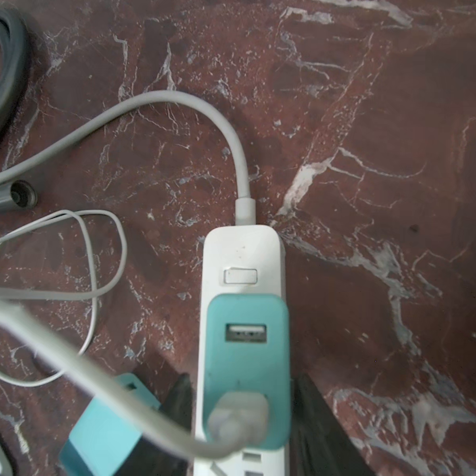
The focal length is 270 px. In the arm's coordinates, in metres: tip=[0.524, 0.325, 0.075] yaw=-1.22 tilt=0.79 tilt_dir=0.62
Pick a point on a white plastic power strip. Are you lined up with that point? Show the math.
White plastic power strip: pixel (243, 252)
Going straight down, the gripper lands at: (242, 386)
Error right in the image ≈ -0.007 m
Error up in the image ≈ 0.051 m
Image right, in the arm's axes = (cos(yaw), sin(yaw)) = (cos(-1.22), sin(-1.22)) = (0.344, -0.939)
Image up, in the arm's axes = (-sin(yaw), cos(yaw)) = (0.939, 0.344)
Move = error right · image right + error up · image up = -0.007 · (0.344, -0.939) + 0.051 · (0.939, 0.344) = (0.045, 0.024) m
Goal = tip + move = (0.524, 0.325) + (0.045, 0.024) = (0.569, 0.349) m
Distance to move = √(0.045² + 0.024²) = 0.051 m
Lined up (within 0.02 m)? 0.051 ≥ 0.02, so no
